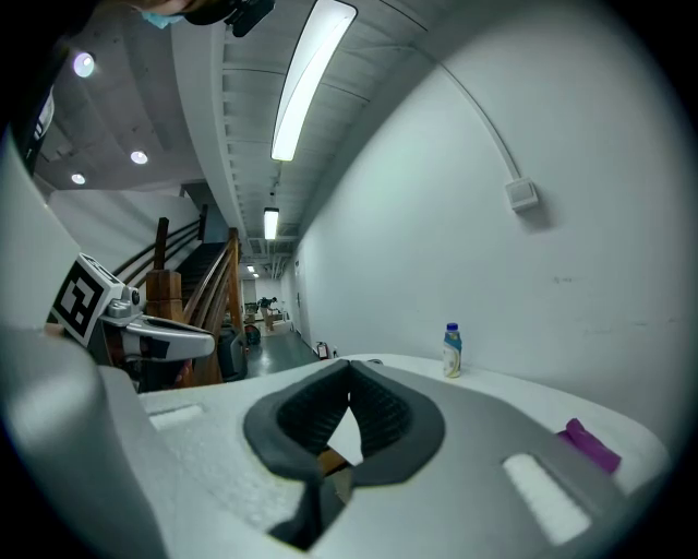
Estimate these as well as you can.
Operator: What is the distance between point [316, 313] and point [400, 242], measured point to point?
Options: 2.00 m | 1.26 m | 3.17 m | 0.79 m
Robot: 2.00 m
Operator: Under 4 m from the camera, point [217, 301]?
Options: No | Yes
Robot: Yes
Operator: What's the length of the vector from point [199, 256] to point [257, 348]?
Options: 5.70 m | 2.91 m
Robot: 2.91 m
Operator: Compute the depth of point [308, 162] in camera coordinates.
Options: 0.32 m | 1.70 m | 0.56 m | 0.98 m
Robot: 1.70 m
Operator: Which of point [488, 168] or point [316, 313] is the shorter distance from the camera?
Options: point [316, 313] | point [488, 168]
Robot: point [488, 168]
